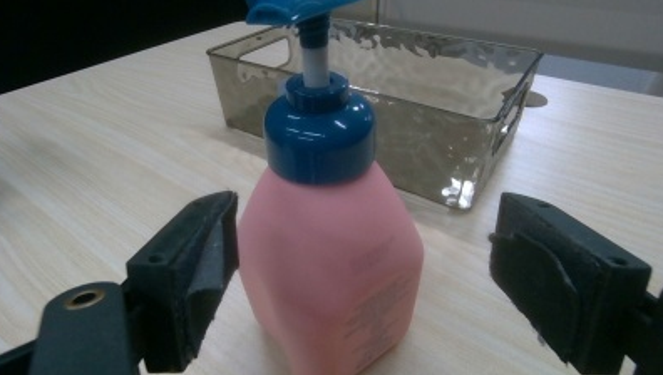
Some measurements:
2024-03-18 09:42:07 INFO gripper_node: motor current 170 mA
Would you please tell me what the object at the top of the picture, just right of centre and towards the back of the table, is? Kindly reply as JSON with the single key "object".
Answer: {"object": "translucent grey storage bin"}
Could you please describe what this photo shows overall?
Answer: A pink bottle with a blue pump top stands on a light wood-grain table, between the two black jaws of a gripper. Behind it is a see-through, smoky-grey rectangular bin with a rippled texture and handle openings.
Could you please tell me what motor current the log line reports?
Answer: The log line reports a motor current of 170 mA.
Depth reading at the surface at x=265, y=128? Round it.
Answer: About 12 cm.
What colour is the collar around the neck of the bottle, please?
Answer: Dark blue
